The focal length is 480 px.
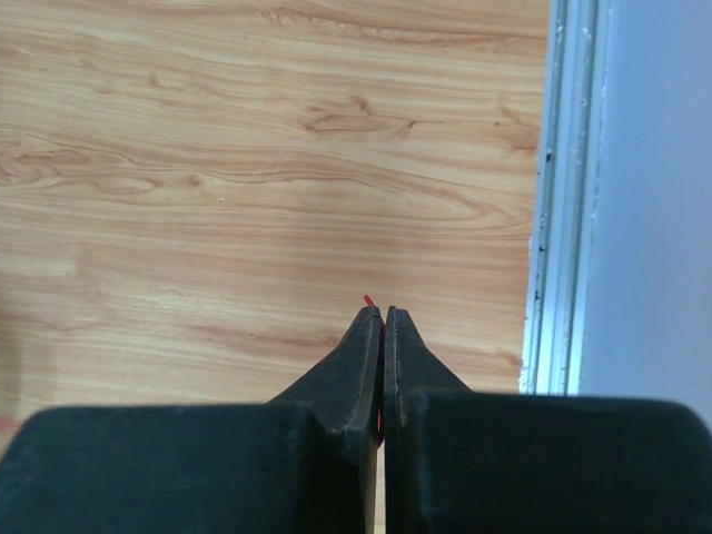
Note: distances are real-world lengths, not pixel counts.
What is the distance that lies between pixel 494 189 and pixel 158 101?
0.872 feet

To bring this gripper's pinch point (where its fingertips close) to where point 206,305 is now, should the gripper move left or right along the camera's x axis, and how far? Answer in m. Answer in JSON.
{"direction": "left", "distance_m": 0.114}

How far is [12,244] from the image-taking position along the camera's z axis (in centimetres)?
36.9

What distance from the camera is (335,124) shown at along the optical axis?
0.367 meters

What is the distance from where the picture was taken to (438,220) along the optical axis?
36.5cm

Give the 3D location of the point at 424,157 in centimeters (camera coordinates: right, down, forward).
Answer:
(5.3, -8.4, 36.6)

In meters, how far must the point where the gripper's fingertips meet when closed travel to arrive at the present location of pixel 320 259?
0.219

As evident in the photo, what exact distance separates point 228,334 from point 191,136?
0.153 meters

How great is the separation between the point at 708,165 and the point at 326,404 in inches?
11.89

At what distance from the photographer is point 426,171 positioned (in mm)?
366

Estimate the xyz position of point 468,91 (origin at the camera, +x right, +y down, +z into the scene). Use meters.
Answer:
(0.088, -0.137, 0.367)

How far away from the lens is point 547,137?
1.229ft

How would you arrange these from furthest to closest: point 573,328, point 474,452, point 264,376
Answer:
point 573,328 > point 264,376 > point 474,452

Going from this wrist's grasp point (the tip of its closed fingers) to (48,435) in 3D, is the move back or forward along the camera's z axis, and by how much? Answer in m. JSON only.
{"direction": "back", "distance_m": 0.115}

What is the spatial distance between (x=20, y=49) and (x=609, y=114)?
18.50 inches

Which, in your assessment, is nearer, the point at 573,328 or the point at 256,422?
the point at 256,422

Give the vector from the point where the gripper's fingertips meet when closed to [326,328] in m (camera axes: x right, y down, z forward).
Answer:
(-0.024, 0.030, 0.215)

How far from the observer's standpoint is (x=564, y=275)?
15.05 inches

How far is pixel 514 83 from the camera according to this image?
366 mm

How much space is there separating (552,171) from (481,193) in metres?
0.067

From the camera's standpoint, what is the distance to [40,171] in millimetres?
370

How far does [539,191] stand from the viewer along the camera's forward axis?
0.369 m

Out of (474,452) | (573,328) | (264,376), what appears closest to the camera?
(474,452)

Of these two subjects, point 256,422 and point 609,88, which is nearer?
point 256,422

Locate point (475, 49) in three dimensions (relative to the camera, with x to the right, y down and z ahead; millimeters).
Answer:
(94, -170, 367)

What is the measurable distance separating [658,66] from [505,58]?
109 millimetres

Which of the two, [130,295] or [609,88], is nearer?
[130,295]
